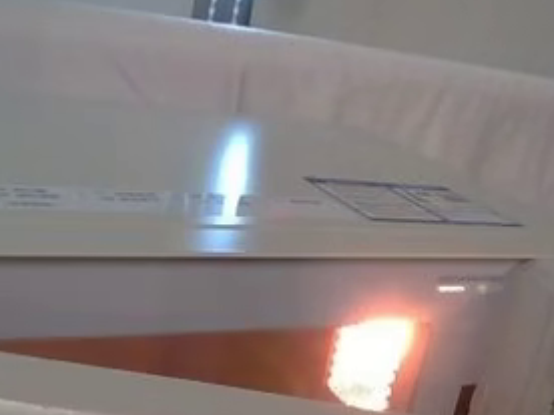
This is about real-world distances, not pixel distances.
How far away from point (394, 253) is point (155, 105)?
0.326 metres

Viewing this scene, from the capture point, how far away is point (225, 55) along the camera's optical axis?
1.973ft

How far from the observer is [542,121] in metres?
0.797

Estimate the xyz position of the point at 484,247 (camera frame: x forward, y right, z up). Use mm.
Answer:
(328, 87, -17)

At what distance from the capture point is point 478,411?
0.342 meters

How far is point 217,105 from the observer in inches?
23.92

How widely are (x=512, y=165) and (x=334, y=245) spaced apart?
1.798 ft

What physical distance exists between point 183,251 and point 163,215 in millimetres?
38

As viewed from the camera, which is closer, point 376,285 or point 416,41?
point 376,285

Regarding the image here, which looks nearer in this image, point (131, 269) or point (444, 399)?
point (131, 269)

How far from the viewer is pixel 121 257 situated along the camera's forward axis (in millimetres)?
247

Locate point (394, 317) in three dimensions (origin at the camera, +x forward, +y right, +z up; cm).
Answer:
(30.6, 4.6, -4.3)

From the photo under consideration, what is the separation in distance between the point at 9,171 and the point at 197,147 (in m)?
0.126

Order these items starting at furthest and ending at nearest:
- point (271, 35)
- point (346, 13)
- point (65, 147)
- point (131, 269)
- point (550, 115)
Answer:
point (346, 13) → point (550, 115) → point (271, 35) → point (65, 147) → point (131, 269)

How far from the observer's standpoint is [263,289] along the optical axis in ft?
0.896

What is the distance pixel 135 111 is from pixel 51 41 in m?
0.083

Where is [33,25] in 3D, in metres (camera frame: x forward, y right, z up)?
(0.527, -0.156, 0.116)

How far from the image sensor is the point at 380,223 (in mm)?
331

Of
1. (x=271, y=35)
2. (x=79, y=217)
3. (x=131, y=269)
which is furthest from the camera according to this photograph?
(x=271, y=35)

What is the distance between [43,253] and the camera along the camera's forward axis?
0.775 ft

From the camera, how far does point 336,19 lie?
897 mm

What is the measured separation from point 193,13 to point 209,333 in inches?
23.87
